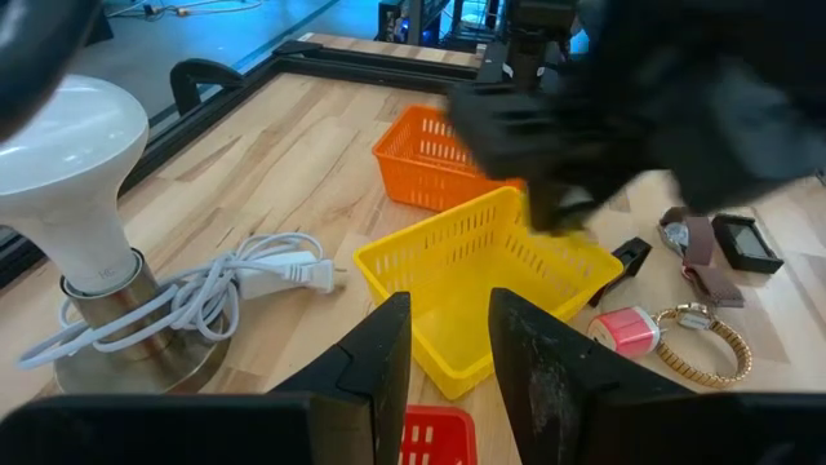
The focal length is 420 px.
the white bulb-shaped lamp at (70, 156) offset from fingertips:
Left by 0.145 metres, up by 0.030 metres and forward by 0.065 metres
the brown strap at (715, 288) distance from fingertips:
0.313 metres
lateral move to align with the yellow tray at (469, 252):
Right by 0.034 metres
end effector to the yellow tray at (469, 252) axial:
0.231 metres
